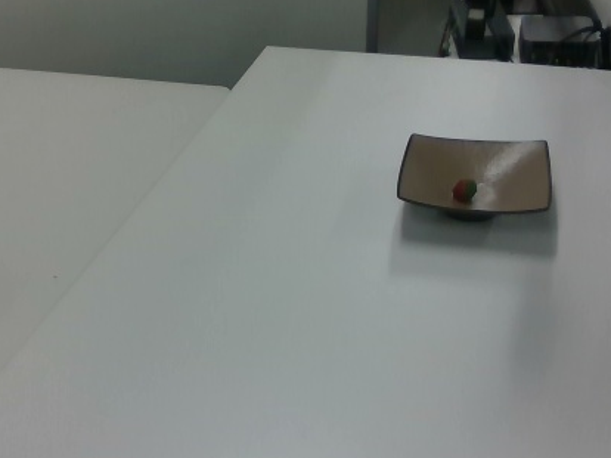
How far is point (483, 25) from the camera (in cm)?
101.8
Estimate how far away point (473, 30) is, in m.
1.020
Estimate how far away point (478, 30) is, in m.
1.016
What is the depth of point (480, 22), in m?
1.011
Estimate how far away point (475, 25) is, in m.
1.014
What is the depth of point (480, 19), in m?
1.009
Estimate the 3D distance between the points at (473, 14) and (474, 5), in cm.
2.0
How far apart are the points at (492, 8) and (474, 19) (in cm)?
10.1
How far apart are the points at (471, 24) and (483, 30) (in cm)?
1.7
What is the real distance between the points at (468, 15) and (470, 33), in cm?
2.0
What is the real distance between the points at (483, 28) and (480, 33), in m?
0.007
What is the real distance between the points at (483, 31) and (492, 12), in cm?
9.3
